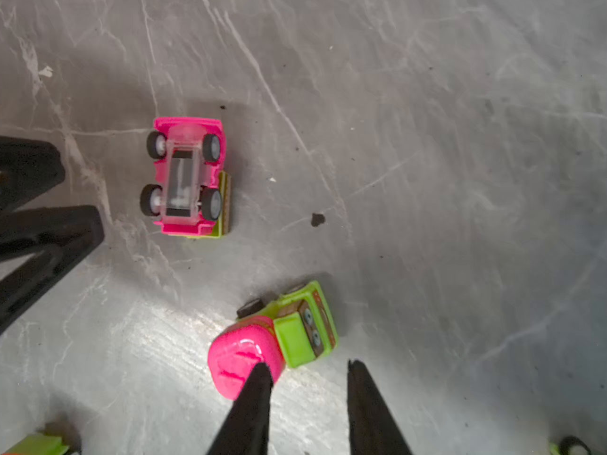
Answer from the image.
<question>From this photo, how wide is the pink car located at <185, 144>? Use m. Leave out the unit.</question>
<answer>0.028</answer>
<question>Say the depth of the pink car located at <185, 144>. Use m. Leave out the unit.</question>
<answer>0.135</answer>
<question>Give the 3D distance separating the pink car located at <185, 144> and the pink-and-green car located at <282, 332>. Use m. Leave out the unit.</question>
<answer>0.084</answer>
